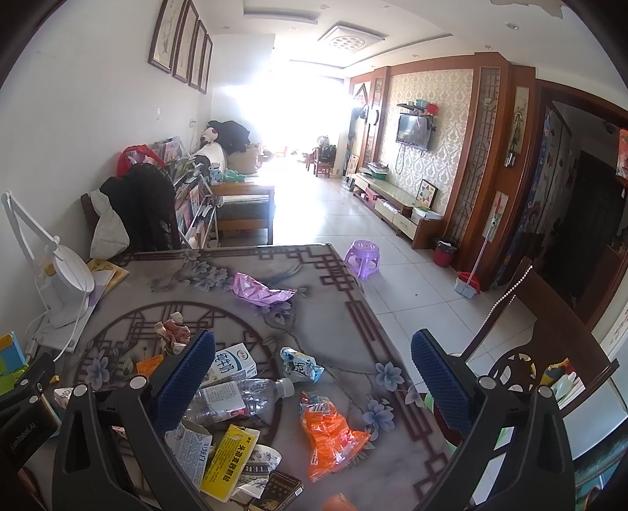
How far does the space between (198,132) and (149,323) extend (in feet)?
8.812

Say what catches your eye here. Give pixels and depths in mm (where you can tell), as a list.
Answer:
- white milk carton [234,362]: 353 mm
- orange bag [329,432]: 259 mm
- clear plastic bottle [239,395]
- yellow box [230,458]: 212 mm
- purple stool [363,256]: 1920 mm

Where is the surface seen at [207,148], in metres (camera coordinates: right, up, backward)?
(-1.061, 1.157, -2.027)

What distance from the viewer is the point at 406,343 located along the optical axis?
1.406 m

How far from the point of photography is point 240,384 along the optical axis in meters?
0.311

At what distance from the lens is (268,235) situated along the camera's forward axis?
212.8 centimetres

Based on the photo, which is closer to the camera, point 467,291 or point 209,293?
point 209,293

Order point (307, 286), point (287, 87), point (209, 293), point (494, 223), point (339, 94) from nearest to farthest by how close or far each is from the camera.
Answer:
point (209, 293)
point (307, 286)
point (494, 223)
point (287, 87)
point (339, 94)

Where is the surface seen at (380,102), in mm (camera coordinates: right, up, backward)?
(1106, 2687, -3236)

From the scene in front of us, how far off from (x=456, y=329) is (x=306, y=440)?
164.3 centimetres

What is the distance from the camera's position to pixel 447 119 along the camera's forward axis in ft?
6.953

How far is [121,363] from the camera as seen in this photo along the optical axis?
0.325 m

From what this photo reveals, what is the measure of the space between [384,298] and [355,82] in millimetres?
4688

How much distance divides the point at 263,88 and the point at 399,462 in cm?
396.8

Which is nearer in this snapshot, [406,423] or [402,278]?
[406,423]

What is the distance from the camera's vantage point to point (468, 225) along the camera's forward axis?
2.031 metres

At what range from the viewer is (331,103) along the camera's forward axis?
4.358 m

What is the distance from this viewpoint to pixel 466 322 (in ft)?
5.244
